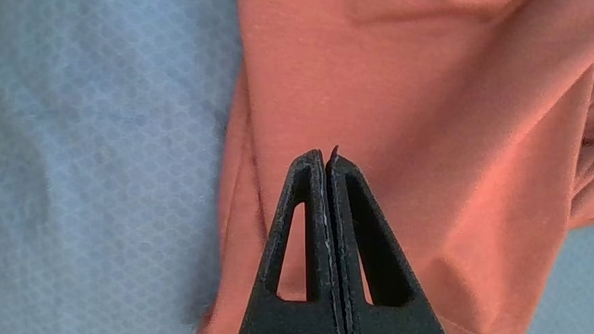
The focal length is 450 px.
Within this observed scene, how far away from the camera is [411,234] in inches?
9.06

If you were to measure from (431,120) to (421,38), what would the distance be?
4.6cm

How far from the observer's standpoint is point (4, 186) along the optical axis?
0.796ft

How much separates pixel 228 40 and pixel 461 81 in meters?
0.128

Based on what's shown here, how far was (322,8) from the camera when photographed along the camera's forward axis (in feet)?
0.754

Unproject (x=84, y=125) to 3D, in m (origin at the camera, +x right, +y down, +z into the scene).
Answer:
(-0.108, -0.021, 0.225)

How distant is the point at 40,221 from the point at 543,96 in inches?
10.64

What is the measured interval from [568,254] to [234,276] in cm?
25.0

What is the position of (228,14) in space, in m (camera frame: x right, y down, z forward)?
(-0.035, -0.077, 0.230)

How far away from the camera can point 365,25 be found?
0.242 metres

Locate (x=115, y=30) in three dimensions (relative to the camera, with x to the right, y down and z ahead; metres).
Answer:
(-0.089, -0.066, 0.218)

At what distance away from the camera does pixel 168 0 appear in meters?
0.221

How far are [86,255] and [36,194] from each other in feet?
0.138

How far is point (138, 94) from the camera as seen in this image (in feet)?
0.732

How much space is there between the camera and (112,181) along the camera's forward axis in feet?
0.756

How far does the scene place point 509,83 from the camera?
238 mm

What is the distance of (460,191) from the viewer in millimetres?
228

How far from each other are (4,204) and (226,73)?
14.3 cm
